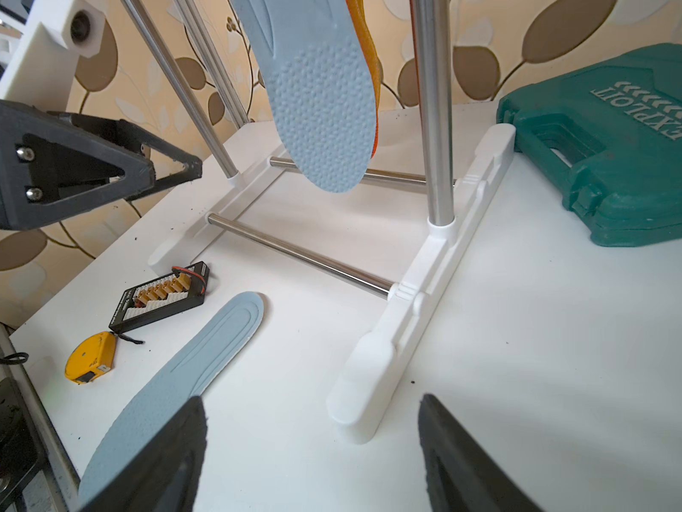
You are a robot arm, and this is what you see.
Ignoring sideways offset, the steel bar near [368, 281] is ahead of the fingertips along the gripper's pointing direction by 21.2 cm.
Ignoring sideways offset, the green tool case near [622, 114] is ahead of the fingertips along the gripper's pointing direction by 25.6 cm.
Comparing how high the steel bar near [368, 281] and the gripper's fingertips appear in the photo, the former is higher.
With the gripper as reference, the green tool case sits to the right.
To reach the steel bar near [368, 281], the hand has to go right.
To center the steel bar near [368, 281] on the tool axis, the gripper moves 6.5 cm to the right and 8.5 cm down.
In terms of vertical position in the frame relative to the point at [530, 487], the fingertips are further up.
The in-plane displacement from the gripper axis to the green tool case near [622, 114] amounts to 31.4 cm to the right and 7.4 cm up.
